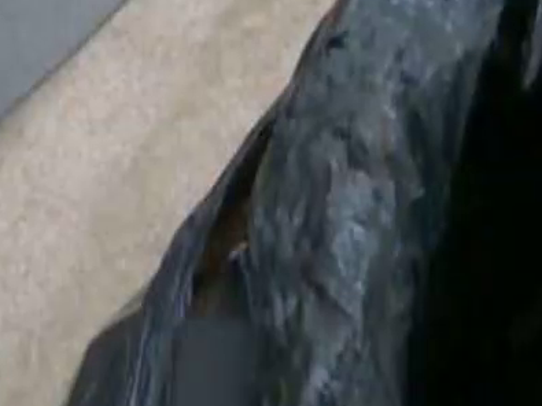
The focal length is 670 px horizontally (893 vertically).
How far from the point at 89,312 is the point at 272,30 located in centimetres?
31.6

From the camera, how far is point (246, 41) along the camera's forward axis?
0.70 m

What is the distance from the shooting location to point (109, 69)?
25.67 inches

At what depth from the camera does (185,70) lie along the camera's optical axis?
0.67 meters

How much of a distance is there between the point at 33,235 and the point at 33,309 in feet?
0.18

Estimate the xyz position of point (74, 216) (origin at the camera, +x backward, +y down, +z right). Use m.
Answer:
(-0.556, 0.008, -0.166)

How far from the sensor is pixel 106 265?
0.54 meters

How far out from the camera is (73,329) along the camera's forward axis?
1.646 feet

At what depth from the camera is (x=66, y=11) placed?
0.62m

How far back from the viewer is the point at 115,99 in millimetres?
632

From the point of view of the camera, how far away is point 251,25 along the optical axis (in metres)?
0.72

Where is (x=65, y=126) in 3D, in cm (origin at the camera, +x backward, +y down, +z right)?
(-60.6, -5.2, -18.8)

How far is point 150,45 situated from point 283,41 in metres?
0.14

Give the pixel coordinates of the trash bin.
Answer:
[372, 224]
